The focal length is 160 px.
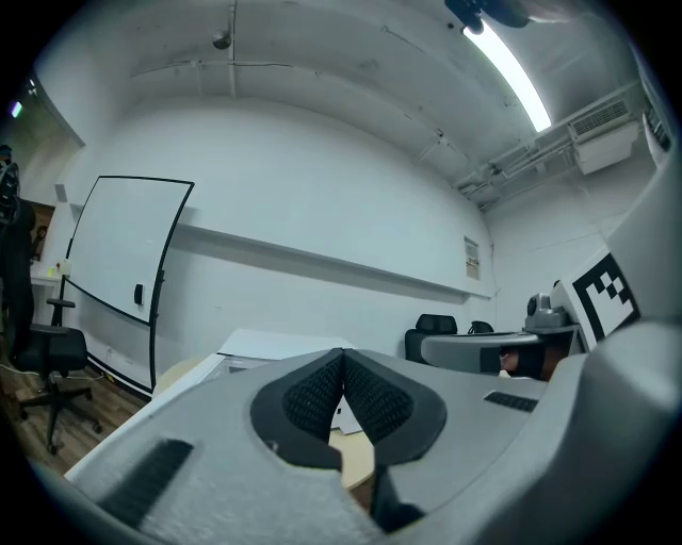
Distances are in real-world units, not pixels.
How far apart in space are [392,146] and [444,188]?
91.7 cm

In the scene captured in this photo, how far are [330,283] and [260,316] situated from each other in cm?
56.7

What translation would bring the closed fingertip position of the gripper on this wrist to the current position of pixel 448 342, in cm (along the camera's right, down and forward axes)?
(8.2, 0.7, 0.4)

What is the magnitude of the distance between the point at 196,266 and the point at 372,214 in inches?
56.16

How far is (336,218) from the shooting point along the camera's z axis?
118.0cm

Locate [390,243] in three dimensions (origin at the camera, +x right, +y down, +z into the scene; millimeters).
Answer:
(416, -235, 1321)

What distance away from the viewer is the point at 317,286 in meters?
1.191

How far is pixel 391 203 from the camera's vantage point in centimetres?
140.9

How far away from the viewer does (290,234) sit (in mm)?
1048

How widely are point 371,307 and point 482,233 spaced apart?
2359 millimetres

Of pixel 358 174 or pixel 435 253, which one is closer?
pixel 358 174

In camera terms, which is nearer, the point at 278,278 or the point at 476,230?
the point at 278,278

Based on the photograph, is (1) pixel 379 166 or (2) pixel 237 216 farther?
(1) pixel 379 166

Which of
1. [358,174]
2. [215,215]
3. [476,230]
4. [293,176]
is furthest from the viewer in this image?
[476,230]

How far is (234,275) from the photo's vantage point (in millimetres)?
1010

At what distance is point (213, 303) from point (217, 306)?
0.116 feet

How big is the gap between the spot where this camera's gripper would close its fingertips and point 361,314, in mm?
1210

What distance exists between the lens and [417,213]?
1.517 m

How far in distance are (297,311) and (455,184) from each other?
105.98 inches

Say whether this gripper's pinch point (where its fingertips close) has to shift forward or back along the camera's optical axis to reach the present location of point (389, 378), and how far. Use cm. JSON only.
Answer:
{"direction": "back", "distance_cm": 4.1}

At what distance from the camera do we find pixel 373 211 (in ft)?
4.315

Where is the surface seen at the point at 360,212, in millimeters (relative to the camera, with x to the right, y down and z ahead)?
(157, -482, 1269)

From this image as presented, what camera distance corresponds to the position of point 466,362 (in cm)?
9.7

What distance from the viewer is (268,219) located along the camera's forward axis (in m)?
1.009

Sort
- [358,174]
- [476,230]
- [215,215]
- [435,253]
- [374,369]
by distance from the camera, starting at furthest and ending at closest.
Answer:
[476,230] > [435,253] > [358,174] > [215,215] > [374,369]

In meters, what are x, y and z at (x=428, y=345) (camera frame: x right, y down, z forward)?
(0.081, 0.069, 0.130)

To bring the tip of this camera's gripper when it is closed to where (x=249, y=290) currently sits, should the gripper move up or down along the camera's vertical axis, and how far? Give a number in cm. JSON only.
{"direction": "down", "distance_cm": 8.2}
